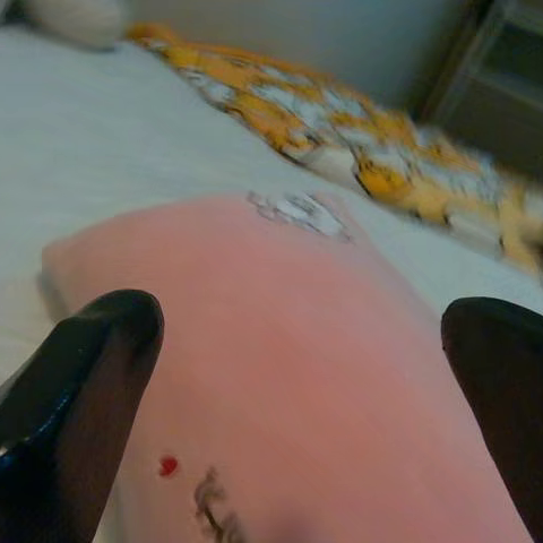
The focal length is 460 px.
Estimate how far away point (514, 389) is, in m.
0.079
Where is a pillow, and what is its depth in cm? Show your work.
Pixel: (92, 23)
Opposite edges: (36, 24), (127, 24)
Size in the image = 127 - 36 = 91 px
Actual size ~ 17.2 cm
Distance = focal length * actual size / size in the image = 460 * 17.2 / 91 = 86.9 cm
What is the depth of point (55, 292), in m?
0.360
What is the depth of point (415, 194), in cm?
82.1
